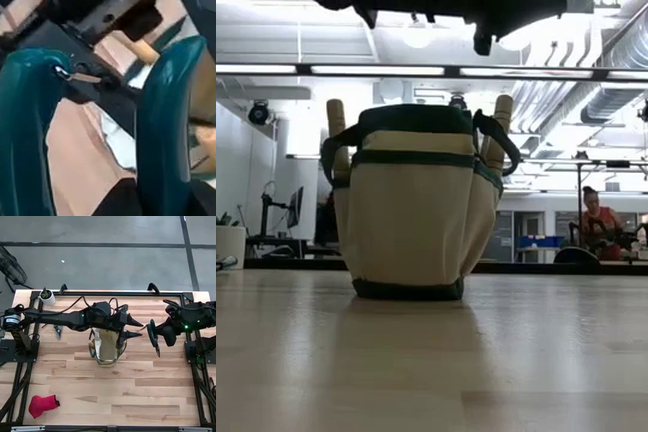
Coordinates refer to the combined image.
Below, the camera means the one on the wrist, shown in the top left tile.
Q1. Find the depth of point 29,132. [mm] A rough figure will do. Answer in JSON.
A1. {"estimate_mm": 91}

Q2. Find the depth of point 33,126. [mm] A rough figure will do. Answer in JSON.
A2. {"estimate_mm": 91}

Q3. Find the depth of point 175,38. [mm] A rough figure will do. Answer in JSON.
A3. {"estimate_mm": 443}

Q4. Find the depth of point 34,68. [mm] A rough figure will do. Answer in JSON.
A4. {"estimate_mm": 89}

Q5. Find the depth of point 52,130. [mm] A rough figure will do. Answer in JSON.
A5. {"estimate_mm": 654}

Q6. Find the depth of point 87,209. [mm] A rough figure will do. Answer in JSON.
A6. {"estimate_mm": 550}

